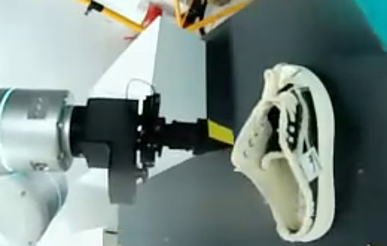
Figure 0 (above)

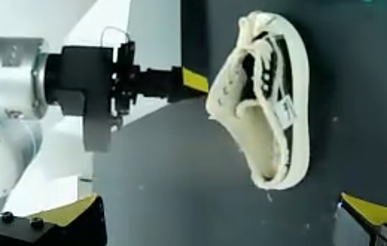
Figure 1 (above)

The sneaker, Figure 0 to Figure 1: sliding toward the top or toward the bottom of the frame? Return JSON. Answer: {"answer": "toward the top"}
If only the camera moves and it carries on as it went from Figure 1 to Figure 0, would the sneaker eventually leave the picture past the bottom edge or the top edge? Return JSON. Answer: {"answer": "the bottom edge"}
